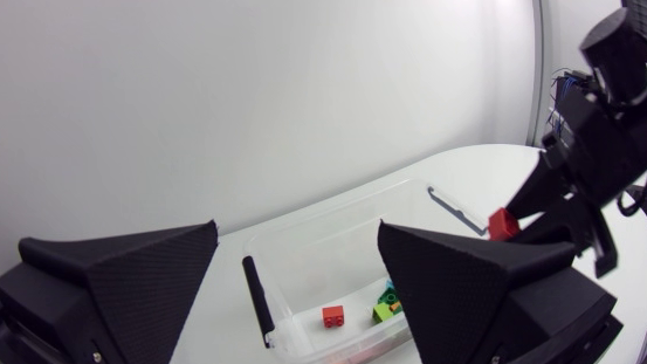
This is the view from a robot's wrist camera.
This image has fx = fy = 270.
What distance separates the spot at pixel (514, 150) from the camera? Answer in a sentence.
It's roughly 754 mm from the lens.
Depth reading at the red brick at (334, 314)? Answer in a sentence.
It's roughly 366 mm from the lens.
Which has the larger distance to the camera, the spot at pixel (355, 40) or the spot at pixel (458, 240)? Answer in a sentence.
The more distant is the spot at pixel (355, 40).
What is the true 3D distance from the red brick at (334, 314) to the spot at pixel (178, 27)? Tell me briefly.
Roughly 555 mm in a straight line.
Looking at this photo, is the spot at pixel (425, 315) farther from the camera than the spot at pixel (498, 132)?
Nope.
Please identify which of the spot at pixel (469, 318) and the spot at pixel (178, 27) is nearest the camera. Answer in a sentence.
The spot at pixel (469, 318) is nearer the lens.
